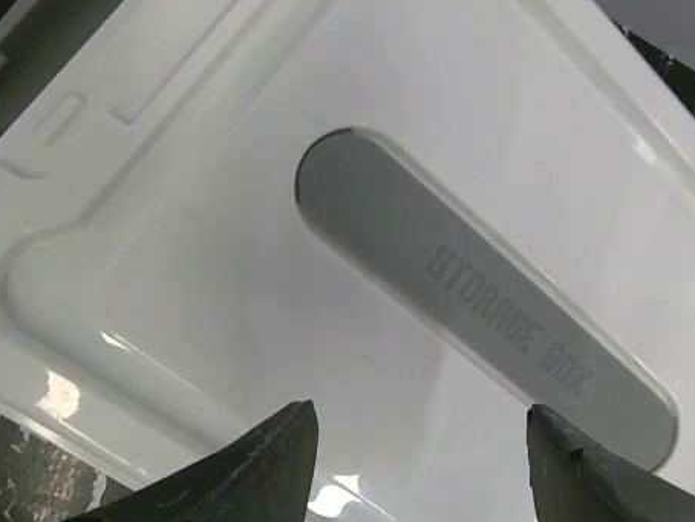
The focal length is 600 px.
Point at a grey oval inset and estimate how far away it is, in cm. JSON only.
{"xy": [360, 196], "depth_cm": 17.9}
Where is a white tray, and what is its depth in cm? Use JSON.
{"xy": [140, 296], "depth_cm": 16.3}
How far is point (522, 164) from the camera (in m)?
0.195
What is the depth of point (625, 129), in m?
0.206
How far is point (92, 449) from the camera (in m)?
0.165
